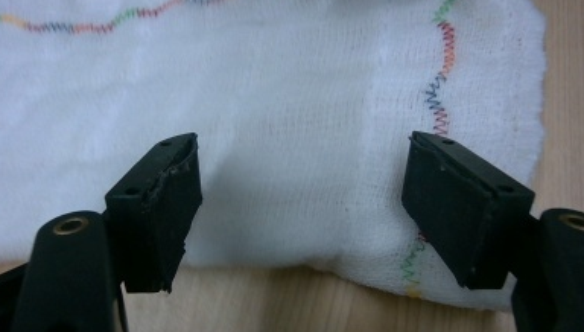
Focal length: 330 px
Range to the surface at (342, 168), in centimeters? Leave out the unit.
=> 10.0
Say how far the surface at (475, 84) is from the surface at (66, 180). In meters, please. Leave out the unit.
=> 0.141
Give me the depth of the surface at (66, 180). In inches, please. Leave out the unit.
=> 4.4
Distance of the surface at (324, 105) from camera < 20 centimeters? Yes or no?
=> yes
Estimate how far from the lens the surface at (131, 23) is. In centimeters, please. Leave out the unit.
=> 14.7
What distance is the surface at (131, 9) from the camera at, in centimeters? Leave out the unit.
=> 14.8
